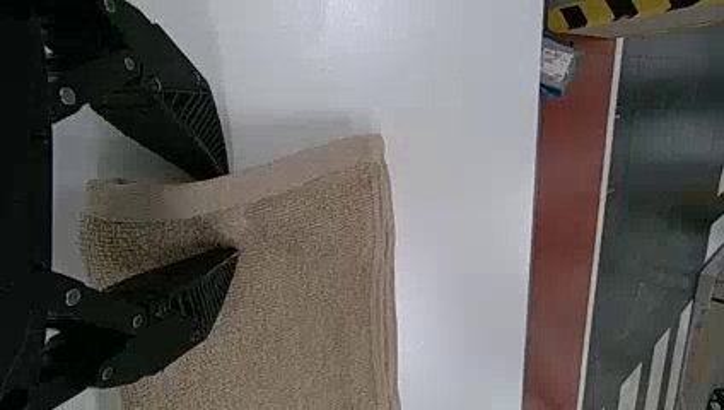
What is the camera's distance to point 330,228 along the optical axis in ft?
0.76

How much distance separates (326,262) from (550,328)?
255.5 centimetres

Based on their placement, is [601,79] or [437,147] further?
[601,79]

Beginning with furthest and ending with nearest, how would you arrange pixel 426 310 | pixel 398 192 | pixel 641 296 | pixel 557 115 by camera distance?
1. pixel 641 296
2. pixel 557 115
3. pixel 426 310
4. pixel 398 192

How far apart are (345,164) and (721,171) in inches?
250.27

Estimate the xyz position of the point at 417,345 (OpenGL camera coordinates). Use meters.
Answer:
(0.046, -0.118, -0.306)

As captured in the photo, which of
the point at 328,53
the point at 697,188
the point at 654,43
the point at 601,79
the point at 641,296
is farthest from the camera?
the point at 697,188

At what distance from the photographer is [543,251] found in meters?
2.14

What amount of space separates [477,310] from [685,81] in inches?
162.71

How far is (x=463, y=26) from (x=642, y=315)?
14.271ft

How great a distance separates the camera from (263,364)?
0.22m

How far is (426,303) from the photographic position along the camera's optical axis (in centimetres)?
30.3

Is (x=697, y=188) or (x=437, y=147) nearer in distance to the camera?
(x=437, y=147)

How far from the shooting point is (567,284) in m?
2.39

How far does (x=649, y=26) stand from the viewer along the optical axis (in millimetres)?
1793

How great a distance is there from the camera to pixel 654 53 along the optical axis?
2696 mm

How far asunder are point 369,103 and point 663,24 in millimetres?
2255

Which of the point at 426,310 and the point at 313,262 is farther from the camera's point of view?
the point at 426,310

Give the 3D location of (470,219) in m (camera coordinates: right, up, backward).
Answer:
(0.094, -0.014, -0.321)

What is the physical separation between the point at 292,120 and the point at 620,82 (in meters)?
2.90

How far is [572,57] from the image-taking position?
64.75 inches

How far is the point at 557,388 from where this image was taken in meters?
2.57

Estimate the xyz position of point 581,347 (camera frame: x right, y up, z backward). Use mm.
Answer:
(1613, -1061, -2696)
